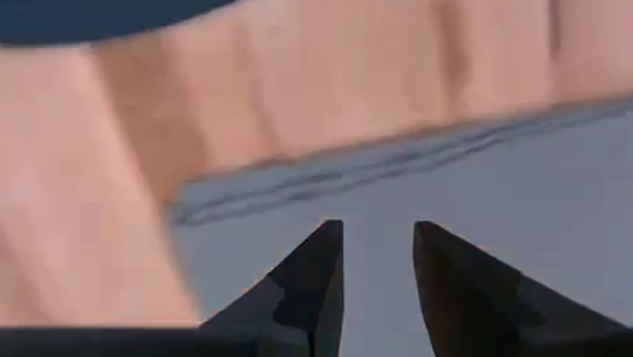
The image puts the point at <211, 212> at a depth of 197 millimeters.
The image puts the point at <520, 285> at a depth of 71 millimeters.
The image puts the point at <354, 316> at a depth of 220 millimeters.
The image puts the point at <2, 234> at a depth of 202 millimeters.
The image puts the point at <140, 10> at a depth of 164 millimeters.
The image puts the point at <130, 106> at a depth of 180 millimeters.
